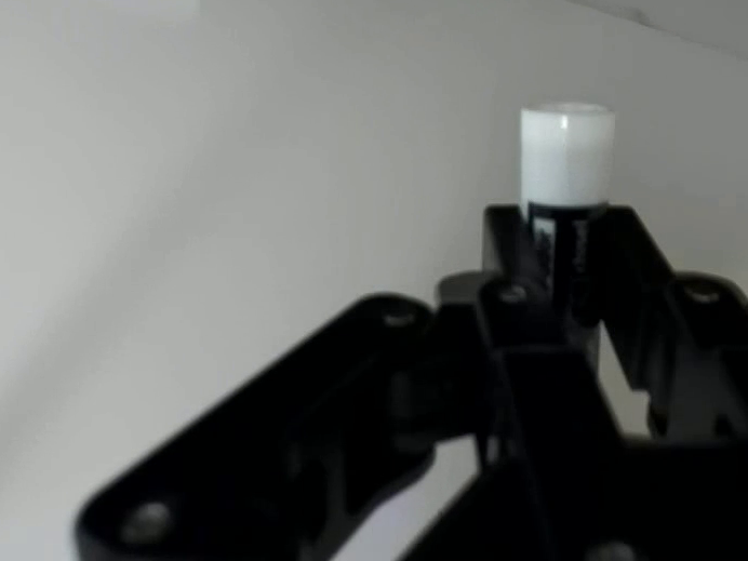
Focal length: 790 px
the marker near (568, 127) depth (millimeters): 153
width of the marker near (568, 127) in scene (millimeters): 15
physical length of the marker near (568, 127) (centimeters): 4
